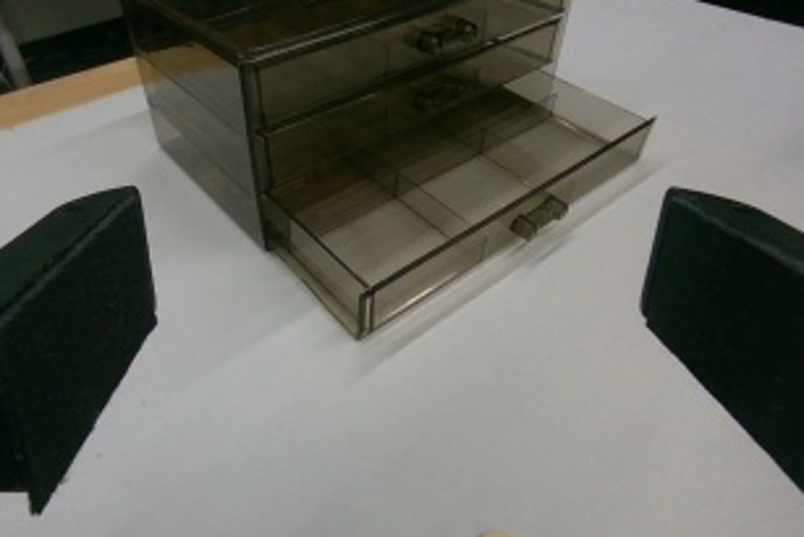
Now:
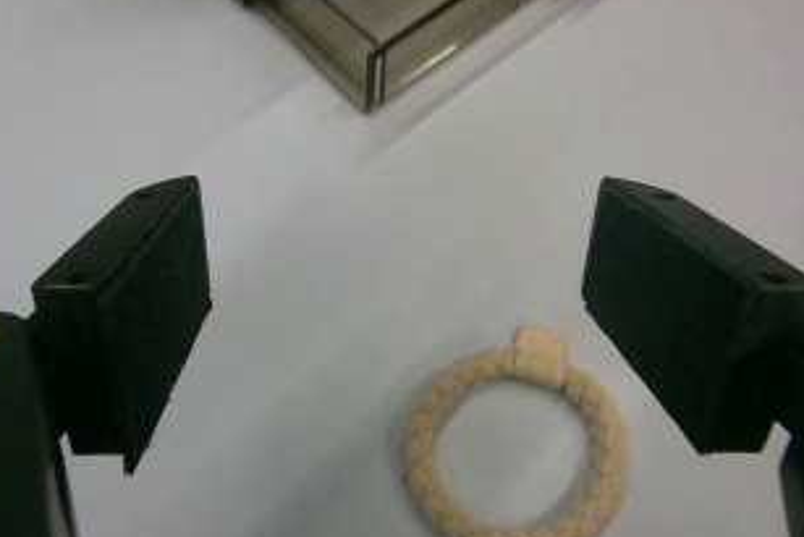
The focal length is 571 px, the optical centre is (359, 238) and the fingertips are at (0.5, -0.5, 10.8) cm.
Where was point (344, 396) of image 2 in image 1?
out of view
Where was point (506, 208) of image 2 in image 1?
[472, 425]
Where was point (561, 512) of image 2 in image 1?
out of view
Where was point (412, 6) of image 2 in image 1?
[398, 257]
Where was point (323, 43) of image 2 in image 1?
[325, 281]
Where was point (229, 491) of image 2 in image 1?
out of view
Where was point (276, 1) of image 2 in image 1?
[290, 247]
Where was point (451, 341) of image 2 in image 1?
out of view
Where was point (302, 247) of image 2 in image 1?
[296, 451]
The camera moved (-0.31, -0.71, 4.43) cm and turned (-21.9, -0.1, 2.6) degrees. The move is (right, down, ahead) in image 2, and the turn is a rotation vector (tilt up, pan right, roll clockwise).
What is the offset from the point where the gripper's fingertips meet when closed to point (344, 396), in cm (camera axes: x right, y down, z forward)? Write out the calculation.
Same point in image 1: out of view, so can't triangulate
Depth by eye: about 16.7 cm
Right of the camera = (x - centre x) * depth / focal length = (344 - 359) * 16.7 / 571 = -0.4 cm
Down from the camera = (y - centre y) * depth / focal length = (396 - 238) * 16.7 / 571 = 4.6 cm
Offset = (right, down, depth) - fingertips = (-0.4, 4.6, 16.7) - (0.5, -0.5, 10.8) = (-0.9, 5.1, 5.9) cm
If I closed now, would that point be between the fingertips? no
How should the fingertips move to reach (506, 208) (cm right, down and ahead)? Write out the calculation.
Same point in image 1: (472, 425)
Lens distortion: small
Without the rotation = (472, 425) rotated by (21.9, 0.1, -2.6) degrees = (471, 195)
Shift in x = 471 - 506 = -35 px
Pixels from centre = 471 - 359 = 112 px
Depth = (focal length * move right - pixels from centre * move ahead) / shift = (571 * (-0.31) - 112 * 4.43) / (-35) = (-177.01 - 496.16) / (-35) = -673.17 / (-35) = 19.2 cm
Right of the camera = (x - centre x) * depth / focal length = (506 - 359) * 19.2 / 571 = 4.9 cm
Down from the camera = (y - centre y) * depth / focal length = (208 - 238) * 19.2 / 571 = -1.0 cm
Offset = (right, down, depth) - fingertips = (4.9, -1.0, 19.2) - (0.5, -0.5, 10.8) = (4.4, -0.5, 8.4) cm
If I closed now, would that point be between the fingertips? no
